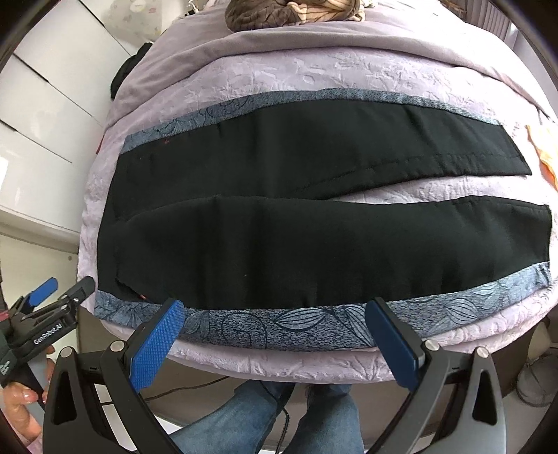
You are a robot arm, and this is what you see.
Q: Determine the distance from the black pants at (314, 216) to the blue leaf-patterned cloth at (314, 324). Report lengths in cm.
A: ~9.3 cm
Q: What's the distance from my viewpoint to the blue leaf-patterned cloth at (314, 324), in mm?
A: ~171 mm
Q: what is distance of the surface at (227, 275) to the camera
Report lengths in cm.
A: ~19.6 cm
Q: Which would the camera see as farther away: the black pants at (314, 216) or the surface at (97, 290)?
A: The surface at (97, 290)
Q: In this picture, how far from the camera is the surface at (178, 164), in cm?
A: ~27.4 cm
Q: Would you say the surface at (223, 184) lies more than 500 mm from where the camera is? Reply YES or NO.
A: NO
